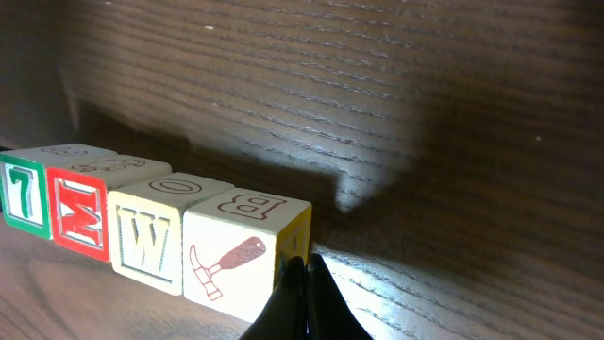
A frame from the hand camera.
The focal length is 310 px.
Lining my fingers up with the red block at <76, 189> takes a sideways move of 7.3 centimetres to the left.
In the gripper frame, the vertical correction needed to align with the red block at <76, 189> is 2.3 centimetres up.
Seen from the camera, the red block at <76, 189> lies at a depth of 10.0 centimetres.
